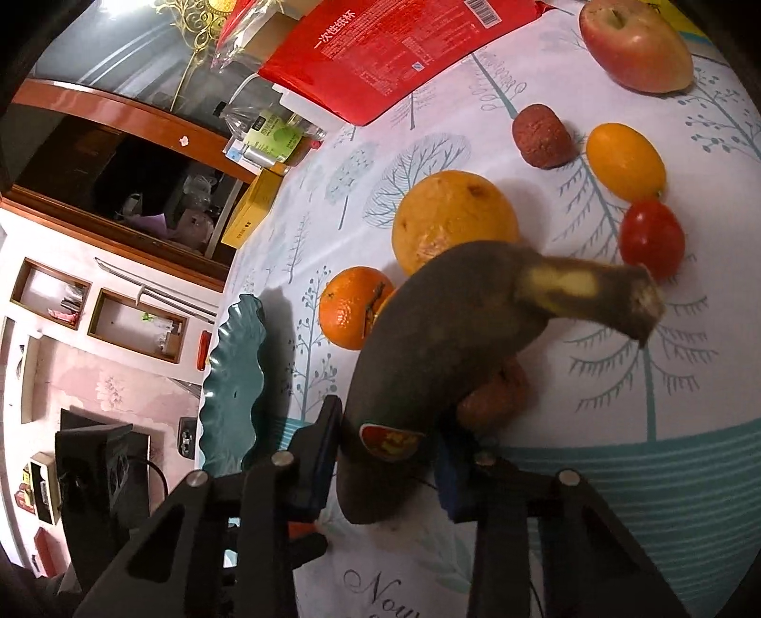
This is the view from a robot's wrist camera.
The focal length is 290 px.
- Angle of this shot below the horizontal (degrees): 39°
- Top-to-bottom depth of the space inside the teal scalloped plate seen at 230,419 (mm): 19 mm
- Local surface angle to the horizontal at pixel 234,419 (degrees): 2°
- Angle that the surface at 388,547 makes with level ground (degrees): 0°
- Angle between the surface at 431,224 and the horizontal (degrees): 17°
